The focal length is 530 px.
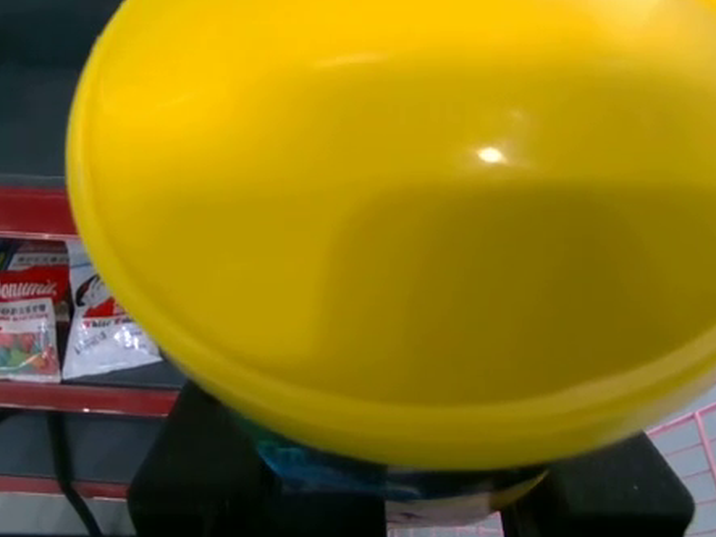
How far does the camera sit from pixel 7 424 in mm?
1061

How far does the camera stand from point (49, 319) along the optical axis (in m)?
0.726

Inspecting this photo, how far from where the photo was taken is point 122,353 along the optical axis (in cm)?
72.3

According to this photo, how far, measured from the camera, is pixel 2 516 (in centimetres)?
102.2

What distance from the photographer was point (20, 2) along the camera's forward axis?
50.9cm

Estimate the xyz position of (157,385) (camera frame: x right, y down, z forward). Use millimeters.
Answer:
(-279, 163, 721)

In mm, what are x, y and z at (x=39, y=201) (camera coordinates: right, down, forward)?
(-231, -48, 371)

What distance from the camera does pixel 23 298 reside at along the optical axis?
0.732m

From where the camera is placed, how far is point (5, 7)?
504mm

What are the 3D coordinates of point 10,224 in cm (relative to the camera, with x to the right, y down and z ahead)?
(-26.0, -3.3, 38.2)

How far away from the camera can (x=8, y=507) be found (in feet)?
3.374

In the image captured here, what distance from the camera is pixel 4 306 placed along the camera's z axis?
28.75 inches
